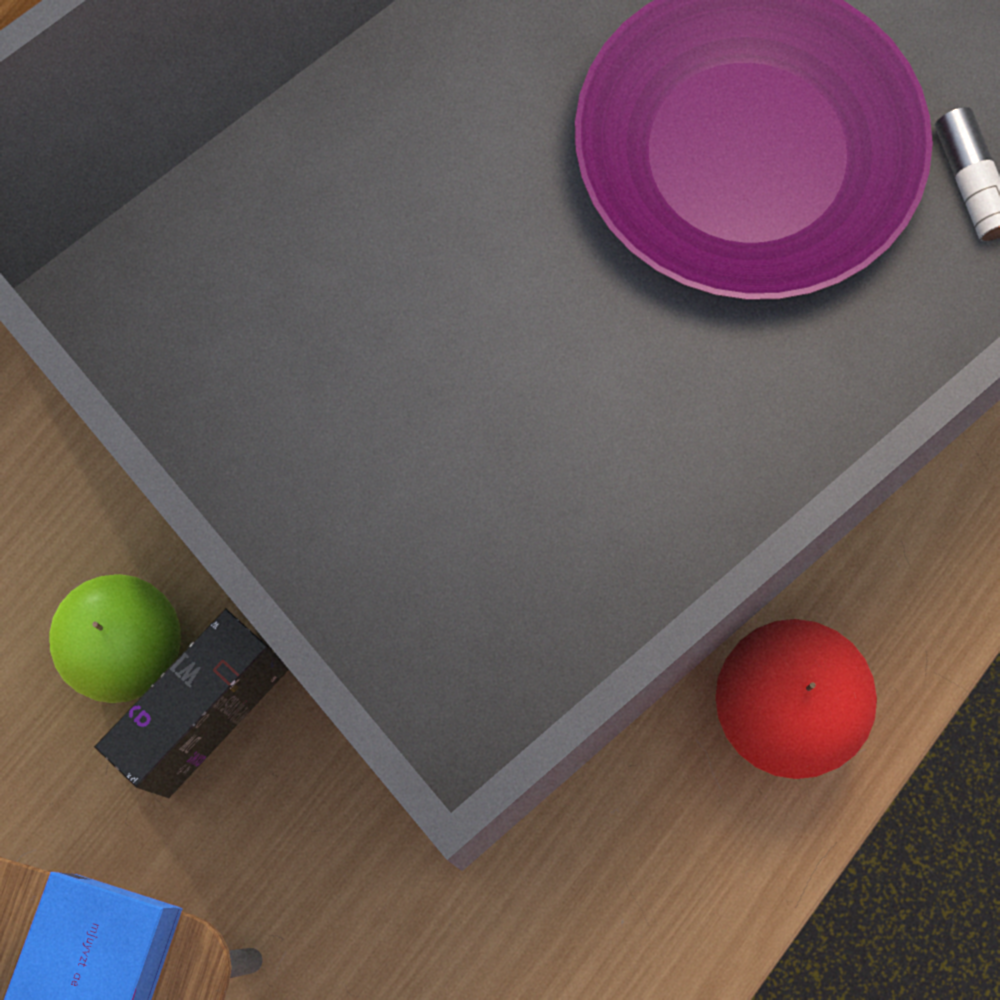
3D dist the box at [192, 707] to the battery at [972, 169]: 0.487 m
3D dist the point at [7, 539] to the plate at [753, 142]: 0.448 m
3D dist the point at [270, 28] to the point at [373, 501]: 0.252 m
